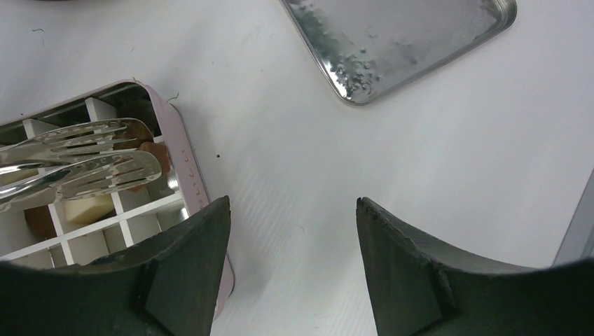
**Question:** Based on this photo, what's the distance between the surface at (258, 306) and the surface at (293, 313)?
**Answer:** 3.1 cm

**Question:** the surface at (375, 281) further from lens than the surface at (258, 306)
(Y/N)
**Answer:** N

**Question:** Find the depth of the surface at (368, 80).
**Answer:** 27.0 cm

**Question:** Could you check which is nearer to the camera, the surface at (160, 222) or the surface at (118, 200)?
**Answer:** the surface at (118, 200)

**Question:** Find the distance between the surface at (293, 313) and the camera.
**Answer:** 25.4 cm

